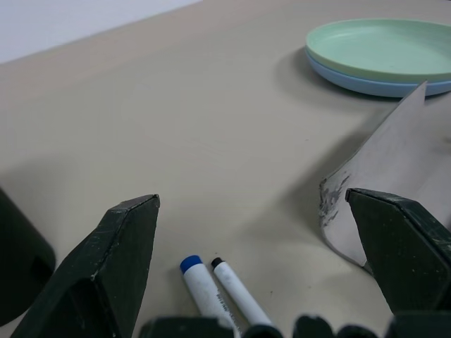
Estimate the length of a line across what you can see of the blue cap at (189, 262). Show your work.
Actual span ≈ 1.2 cm
Opposite edges: (180, 268), (199, 257)
Span in the image = √((199 - 180)² + (268 - 257)²) = 22 px
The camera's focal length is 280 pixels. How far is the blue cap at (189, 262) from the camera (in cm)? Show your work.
Depth = focal length × actual span / span in the image = 280 × 1.2 / 22 = 15.3 cm
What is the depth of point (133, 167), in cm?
22.4
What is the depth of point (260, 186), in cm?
20.0
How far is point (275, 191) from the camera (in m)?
0.195
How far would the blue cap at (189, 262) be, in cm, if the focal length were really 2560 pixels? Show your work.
Depth = focal length × actual span / span in the image = 2560 × 1.2 / 22 = 139.6 cm
